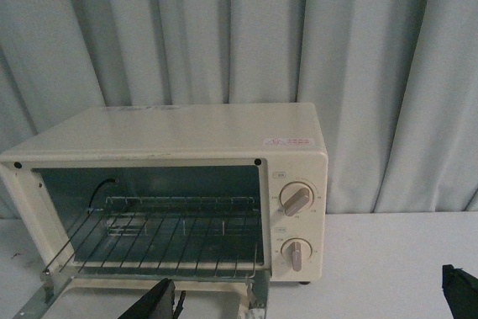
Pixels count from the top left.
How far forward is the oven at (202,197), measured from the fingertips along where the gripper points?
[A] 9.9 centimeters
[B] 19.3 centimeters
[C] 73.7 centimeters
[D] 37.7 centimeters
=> D
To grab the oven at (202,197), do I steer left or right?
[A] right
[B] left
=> B
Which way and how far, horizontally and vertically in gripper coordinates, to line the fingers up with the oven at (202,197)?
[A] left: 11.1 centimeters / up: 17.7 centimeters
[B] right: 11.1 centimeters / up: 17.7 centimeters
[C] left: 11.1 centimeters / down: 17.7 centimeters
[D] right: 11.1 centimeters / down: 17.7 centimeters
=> C
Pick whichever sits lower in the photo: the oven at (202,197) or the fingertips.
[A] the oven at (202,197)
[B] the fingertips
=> B
